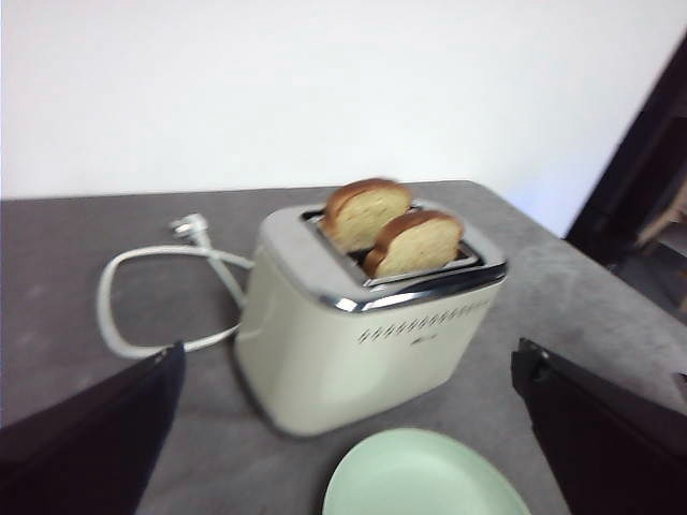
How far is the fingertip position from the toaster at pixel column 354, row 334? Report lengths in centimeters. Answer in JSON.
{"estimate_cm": 27.0}
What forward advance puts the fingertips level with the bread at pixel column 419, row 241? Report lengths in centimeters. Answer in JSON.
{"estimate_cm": 30.0}
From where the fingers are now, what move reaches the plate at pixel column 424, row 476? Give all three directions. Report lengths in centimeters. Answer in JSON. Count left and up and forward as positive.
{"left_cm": -7.0, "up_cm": -29.0, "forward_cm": 25.2}
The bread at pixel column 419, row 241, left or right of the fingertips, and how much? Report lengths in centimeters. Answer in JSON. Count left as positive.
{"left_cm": -6.1}
